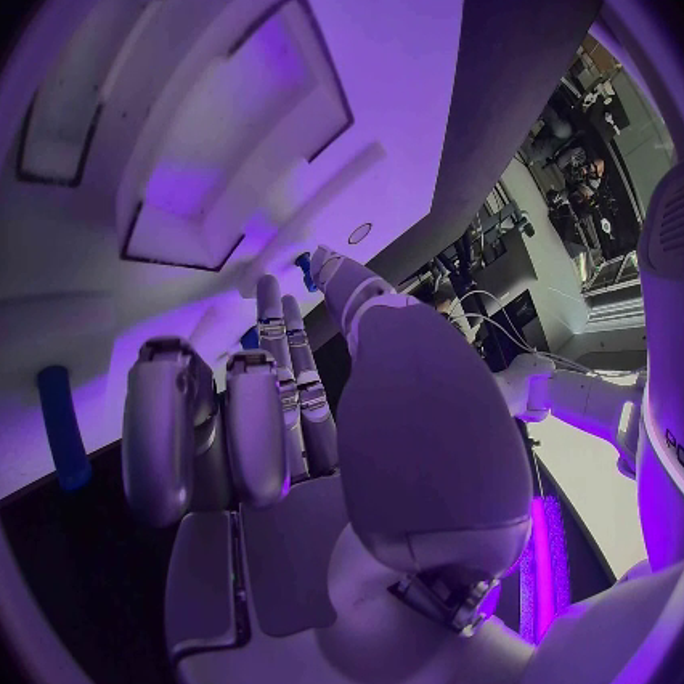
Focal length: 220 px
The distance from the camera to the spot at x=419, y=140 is 0.103 m.
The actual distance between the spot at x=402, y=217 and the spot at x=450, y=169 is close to 0.060 m.
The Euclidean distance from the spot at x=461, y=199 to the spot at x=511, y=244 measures 1.324 m.
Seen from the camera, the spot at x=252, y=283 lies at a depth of 0.127 m.
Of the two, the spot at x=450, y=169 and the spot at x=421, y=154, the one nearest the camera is the spot at x=421, y=154.
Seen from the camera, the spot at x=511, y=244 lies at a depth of 1.114 m.
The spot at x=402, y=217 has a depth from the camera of 0.192 m.
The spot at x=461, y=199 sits 0.258 m from the camera.
